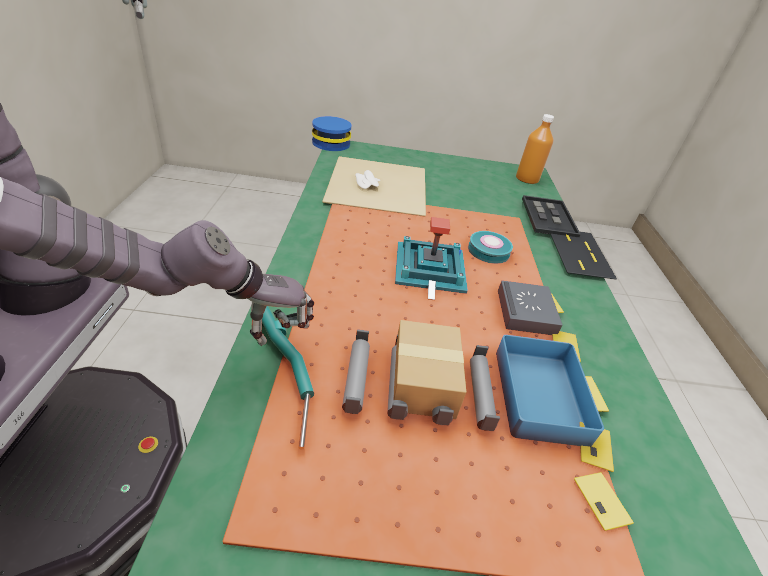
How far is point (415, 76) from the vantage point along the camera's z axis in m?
2.553

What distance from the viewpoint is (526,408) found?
84.0 cm

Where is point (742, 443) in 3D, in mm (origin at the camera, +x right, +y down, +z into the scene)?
(1413, 613, 1753)

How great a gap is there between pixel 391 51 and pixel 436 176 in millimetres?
1254

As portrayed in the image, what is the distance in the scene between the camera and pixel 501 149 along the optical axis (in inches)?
109.62

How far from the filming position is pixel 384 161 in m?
1.679

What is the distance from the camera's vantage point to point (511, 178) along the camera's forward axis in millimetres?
1698

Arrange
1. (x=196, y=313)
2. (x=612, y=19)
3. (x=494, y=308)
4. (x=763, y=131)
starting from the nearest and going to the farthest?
(x=494, y=308)
(x=196, y=313)
(x=763, y=131)
(x=612, y=19)

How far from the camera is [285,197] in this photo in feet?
9.297

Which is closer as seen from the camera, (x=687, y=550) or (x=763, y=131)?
(x=687, y=550)

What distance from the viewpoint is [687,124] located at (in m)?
2.621

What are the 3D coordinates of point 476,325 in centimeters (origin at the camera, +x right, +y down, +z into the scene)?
(21.0, 8.5, 101.1)

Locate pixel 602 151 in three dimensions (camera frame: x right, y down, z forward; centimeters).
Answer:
(135.2, -84.4, 275.2)

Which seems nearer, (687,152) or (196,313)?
(196,313)

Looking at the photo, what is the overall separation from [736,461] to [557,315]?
1.295 metres

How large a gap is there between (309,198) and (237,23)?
5.499ft

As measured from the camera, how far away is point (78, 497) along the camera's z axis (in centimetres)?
106.9

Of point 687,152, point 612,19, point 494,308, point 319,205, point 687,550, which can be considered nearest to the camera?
point 687,550

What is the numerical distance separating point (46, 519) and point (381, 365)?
87.3 cm

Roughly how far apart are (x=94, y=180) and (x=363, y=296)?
1999 mm

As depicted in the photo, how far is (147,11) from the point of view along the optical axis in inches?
95.84

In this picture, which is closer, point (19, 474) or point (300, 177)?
point (19, 474)

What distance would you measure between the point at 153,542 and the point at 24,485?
743mm
